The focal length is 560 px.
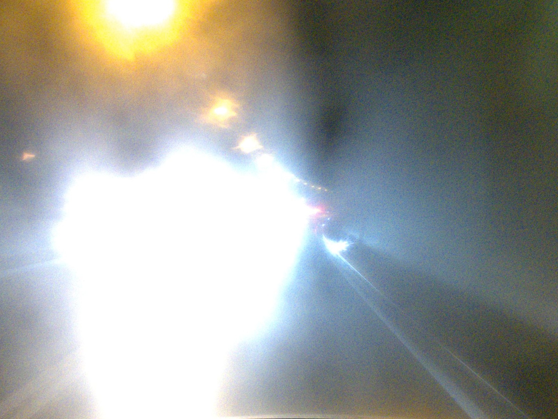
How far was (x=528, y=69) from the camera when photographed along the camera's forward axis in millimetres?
7117

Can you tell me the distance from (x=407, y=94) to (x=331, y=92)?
15.2ft

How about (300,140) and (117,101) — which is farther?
(300,140)

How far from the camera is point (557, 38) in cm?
638

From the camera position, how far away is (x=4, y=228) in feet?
48.4

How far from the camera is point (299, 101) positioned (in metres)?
19.5

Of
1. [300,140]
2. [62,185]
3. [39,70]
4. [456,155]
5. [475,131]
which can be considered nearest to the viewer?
[475,131]

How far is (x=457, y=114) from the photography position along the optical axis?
999cm

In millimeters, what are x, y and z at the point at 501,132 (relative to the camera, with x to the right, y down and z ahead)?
(3296, -1090, 8284)

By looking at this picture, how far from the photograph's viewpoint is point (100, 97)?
17.9 m

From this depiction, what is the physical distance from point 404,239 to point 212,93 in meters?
7.77

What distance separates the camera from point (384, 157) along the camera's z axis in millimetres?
18224

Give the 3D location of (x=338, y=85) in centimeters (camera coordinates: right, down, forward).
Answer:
(179, -354, 1684)

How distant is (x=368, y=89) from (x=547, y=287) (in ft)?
35.2

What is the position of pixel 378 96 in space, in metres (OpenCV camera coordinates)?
(2.88, -3.12, 16.27)

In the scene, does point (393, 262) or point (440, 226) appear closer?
point (440, 226)

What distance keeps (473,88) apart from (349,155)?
19227 mm

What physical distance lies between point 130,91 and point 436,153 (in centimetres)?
1014

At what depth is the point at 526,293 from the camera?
7.15 meters

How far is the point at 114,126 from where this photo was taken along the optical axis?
21.7 metres

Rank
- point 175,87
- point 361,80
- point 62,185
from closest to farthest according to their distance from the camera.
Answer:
point 361,80
point 175,87
point 62,185

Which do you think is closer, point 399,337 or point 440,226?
point 399,337

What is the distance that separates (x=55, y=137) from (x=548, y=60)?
48.1 feet
